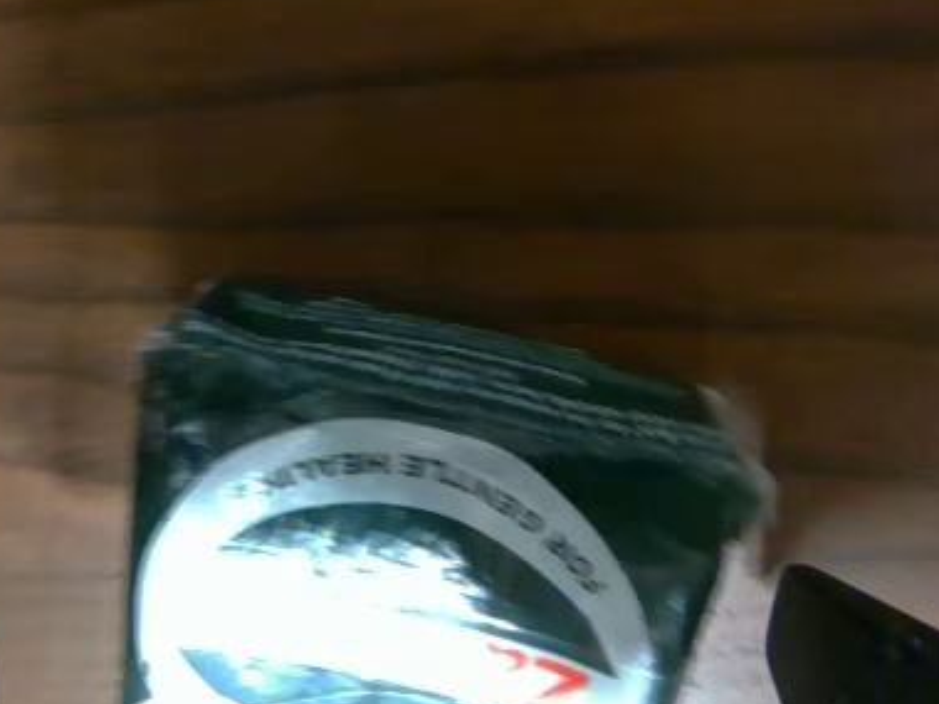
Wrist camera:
Is the green packet less than 1 cm away from the gripper tips or not? True or false? False.
